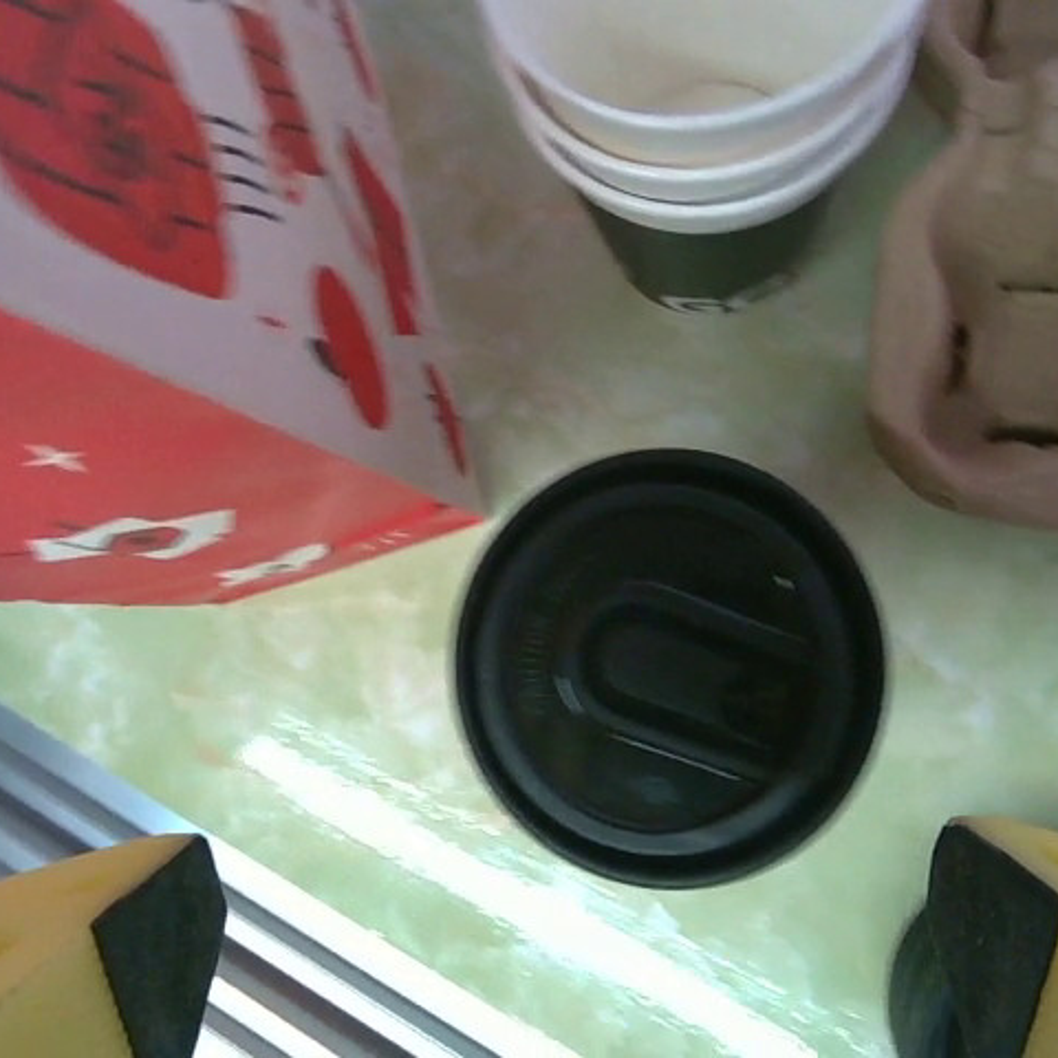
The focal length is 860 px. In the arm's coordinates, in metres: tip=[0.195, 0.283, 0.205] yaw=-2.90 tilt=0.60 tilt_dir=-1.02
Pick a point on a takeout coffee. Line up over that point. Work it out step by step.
Takeout coffee: pixel (671, 666)
Going straight down, the gripper lands at: (652, 771)
Gap right in the picture ≈ 0.004 m
Gap up in the picture ≈ 0.020 m
Picture right, in the arm's axes = (cos(yaw), sin(yaw)) = (cos(-2.90), sin(-2.90)) = (-0.971, -0.239)
Picture up, in the arm's axes = (-sin(yaw), cos(yaw)) = (0.239, -0.971)
Move = gap right × picture right + gap up × picture up = 0.004 × (-0.971, -0.239) + 0.020 × (0.239, -0.971) = (0.001, -0.020) m
New position = tip + move = (0.195, 0.283) + (0.001, -0.020) = (0.196, 0.263) m
Length of the move = √(0.001² + (-0.020)²) = 0.02002 m
Already lined up (within 0.02 m)? 0.02002 ≥ 0.02, so no
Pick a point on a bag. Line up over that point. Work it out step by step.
Bag: pixel (113, 331)
Going straight down, the gripper lands at: (652, 771)
Gap right in the picture ≈ -0.058 m
Gap up in the picture ≈ 0.065 m
Picture right, in the arm's axes = (cos(yaw), sin(yaw)) = (cos(-2.90), sin(-2.90)) = (-0.971, -0.239)
Picture up, in the arm's axes = (-sin(yaw), cos(yaw)) = (0.239, -0.971)
Move = gap right × picture right + gap up × picture up = -0.058 × (-0.971, -0.239) + 0.065 × (0.239, -0.971) = (0.072, -0.049) m
New position = tip + move = (0.195, 0.283) + (0.072, -0.049) = (0.267, 0.234) m
Length of the move = √(0.072² + (-0.049)²) = 0.087 m
Already lined up (within 0.02 m)? 0.087 ≥ 0.02, so no
